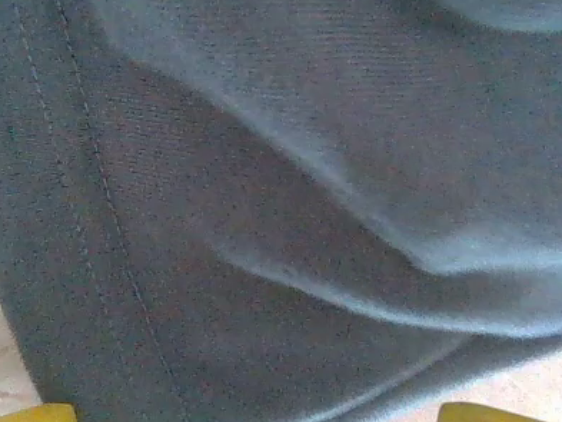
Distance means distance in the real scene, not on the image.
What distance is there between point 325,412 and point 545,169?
0.058 metres

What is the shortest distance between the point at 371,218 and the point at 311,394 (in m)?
0.037

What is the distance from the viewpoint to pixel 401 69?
79 millimetres

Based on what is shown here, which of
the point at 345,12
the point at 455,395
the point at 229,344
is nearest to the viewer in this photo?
the point at 345,12

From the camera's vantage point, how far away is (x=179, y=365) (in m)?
0.100

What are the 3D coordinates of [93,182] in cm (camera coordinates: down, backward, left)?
(-0.5, -8.9, 3.0)

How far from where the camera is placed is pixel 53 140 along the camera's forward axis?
0.281ft

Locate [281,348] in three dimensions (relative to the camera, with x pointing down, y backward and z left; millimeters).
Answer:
(25, -103, 0)

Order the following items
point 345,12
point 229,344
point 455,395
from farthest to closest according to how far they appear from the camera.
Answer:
1. point 455,395
2. point 229,344
3. point 345,12

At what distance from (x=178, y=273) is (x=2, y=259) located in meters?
0.029

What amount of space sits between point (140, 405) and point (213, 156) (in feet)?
0.153

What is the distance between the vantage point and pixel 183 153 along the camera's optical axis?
90 millimetres

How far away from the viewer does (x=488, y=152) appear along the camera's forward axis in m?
0.082

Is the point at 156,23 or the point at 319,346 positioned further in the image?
the point at 319,346

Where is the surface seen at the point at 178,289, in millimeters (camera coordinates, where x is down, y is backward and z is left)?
(14, -98, 18)

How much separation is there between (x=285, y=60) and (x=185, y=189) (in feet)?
0.090

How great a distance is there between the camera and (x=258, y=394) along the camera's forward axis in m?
0.103

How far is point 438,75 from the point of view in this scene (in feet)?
0.263

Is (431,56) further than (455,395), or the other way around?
(455,395)

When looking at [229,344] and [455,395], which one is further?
[455,395]

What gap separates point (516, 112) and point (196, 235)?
0.053 meters

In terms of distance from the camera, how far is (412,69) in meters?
0.080

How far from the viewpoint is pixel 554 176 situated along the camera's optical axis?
0.082 meters
